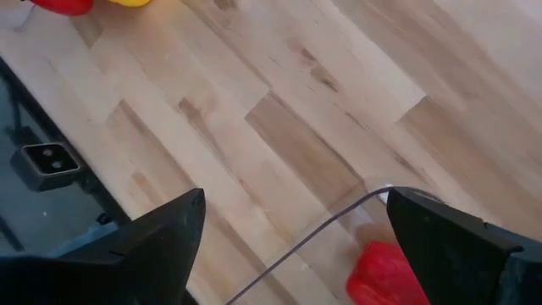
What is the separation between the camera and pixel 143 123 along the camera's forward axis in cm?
30.7

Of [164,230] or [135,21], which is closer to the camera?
[164,230]

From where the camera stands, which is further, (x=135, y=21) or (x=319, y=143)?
(x=135, y=21)

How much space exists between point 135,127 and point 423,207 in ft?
1.01

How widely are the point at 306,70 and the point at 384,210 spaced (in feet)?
0.48

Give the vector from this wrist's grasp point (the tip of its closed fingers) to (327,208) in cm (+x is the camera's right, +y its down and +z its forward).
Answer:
(3.8, 3.3, 15.3)

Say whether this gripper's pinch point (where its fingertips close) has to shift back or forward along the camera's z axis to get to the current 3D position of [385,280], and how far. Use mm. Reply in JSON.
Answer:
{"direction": "forward", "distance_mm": 96}

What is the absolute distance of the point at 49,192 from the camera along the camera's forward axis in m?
0.33

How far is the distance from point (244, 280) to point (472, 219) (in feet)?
0.85

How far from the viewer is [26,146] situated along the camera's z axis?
289mm

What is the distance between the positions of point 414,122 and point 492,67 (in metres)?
0.07

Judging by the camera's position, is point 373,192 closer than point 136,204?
Yes

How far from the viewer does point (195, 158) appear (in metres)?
0.29

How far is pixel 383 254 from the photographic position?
21.4cm

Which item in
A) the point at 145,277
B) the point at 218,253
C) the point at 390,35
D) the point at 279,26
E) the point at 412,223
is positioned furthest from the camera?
the point at 218,253

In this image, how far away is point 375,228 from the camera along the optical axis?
252 mm

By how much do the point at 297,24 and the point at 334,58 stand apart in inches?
1.89

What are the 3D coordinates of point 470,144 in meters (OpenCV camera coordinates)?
(0.162, -0.008, 0.227)

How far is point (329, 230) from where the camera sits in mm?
263

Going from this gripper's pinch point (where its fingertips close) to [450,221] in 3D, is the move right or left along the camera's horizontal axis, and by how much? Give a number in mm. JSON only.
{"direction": "right", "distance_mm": 37}

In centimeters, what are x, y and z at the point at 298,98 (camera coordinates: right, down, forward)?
(2.1, -5.2, 26.0)

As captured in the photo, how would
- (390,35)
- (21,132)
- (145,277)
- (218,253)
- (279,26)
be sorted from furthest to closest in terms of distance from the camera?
1. (21,132)
2. (218,253)
3. (279,26)
4. (390,35)
5. (145,277)

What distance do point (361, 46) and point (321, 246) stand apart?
189 millimetres

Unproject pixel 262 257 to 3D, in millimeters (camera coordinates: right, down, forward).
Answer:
(-14, 106, 284)

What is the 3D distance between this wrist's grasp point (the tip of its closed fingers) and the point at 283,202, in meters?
0.17

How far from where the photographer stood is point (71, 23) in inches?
12.67

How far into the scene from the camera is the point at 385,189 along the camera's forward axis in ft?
0.81
